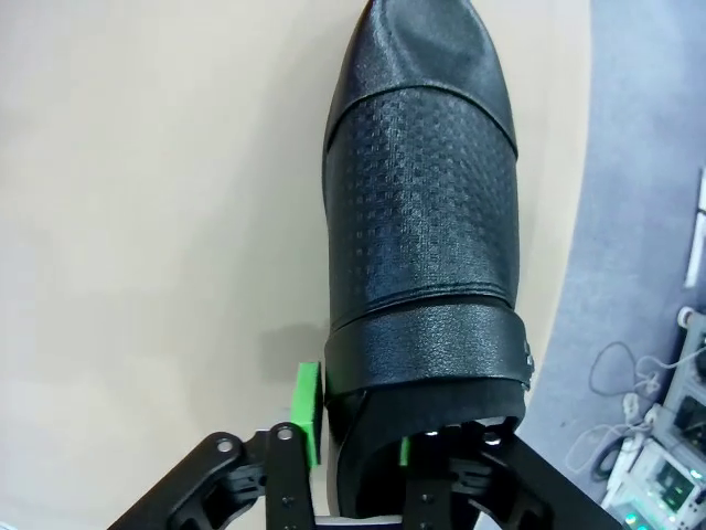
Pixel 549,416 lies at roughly 136.2 centimeters from the camera.
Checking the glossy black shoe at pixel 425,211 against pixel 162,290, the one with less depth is the glossy black shoe at pixel 425,211.
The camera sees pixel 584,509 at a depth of 6.5 centimeters.
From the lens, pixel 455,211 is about 12.4 centimeters away.
